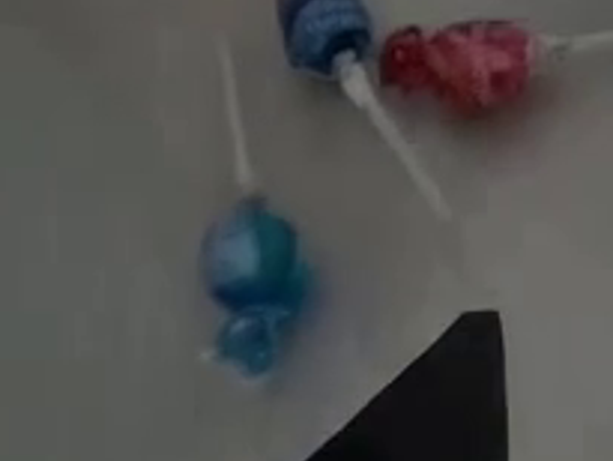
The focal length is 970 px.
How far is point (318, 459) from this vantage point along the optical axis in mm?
73

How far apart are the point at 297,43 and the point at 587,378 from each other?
96 mm

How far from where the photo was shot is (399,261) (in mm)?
193

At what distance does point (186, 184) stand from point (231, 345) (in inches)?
1.95

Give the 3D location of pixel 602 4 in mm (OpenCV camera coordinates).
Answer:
(67, -51, 211)

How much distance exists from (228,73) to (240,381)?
78 mm

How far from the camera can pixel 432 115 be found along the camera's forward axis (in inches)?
8.22

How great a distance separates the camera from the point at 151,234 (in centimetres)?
21.4

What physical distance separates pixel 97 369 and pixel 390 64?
0.085 m

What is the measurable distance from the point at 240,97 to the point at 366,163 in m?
0.037

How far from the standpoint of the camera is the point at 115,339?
203 millimetres

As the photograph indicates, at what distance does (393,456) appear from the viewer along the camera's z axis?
0.072m

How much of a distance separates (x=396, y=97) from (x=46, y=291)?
83mm

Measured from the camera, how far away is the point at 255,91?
22.7 cm

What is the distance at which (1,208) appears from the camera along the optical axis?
231mm

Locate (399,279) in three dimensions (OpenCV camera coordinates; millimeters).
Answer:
(19, 10, 191)

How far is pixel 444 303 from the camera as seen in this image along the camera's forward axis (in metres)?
0.185

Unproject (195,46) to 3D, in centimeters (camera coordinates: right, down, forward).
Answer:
(-2.5, -4.4, 24.0)
